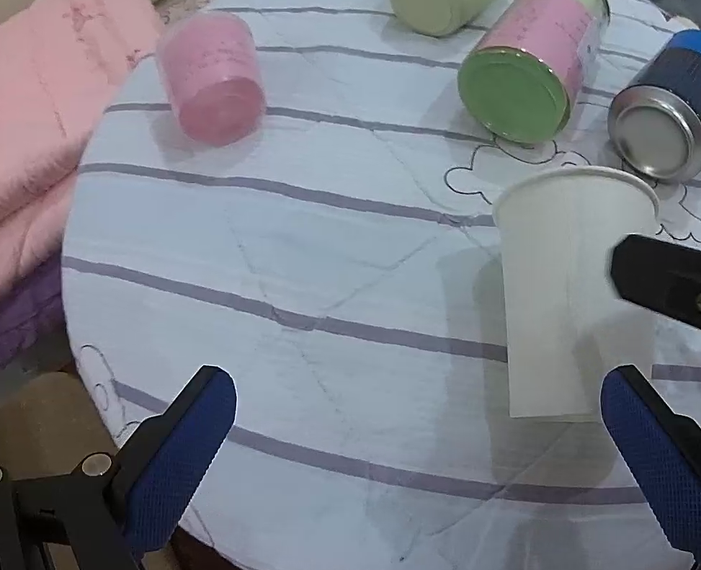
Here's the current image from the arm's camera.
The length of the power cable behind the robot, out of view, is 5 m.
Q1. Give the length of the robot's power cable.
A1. The power cable is 5 m long.

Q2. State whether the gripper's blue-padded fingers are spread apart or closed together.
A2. The blue-padded fingers are spread apart.

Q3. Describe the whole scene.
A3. A gripper with blue-padded fingers reaches over a round table covered in a white cloth with greyish-purple stripes. A white cup is near the right side, with a pink cup, a pink-and-green can, a dark can with a blue part and a pale green object farther back. Pink and purple fabric lies beyond the table on the left.

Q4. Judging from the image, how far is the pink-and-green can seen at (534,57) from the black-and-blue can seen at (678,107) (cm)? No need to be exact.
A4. 8 cm.

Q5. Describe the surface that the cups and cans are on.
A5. They are on a round table covered with a white cloth that has greyish-purple stripes.

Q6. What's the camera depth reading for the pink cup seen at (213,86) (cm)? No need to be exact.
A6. 22 cm.

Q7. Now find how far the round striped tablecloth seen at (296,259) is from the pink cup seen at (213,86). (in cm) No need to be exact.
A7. 11 cm.

